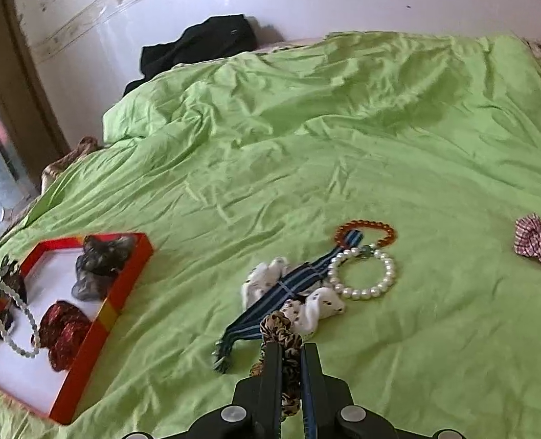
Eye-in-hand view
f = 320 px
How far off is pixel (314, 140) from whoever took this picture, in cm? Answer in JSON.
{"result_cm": 53.2}
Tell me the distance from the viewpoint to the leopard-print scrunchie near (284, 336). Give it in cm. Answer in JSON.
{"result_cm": 11.8}
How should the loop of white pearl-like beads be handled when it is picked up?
It should be gripped gently and lifted without pulling, so that the strand is not stretched or broken.
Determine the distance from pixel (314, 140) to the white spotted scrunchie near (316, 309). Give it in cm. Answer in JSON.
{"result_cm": 35.4}
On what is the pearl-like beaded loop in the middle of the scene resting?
On the green sheet.
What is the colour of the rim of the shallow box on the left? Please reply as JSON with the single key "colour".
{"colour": "red"}
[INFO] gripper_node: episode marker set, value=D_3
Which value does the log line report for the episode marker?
The log line reports the value D_3 for the episode marker.
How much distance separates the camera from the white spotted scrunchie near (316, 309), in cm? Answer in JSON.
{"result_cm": 25.2}
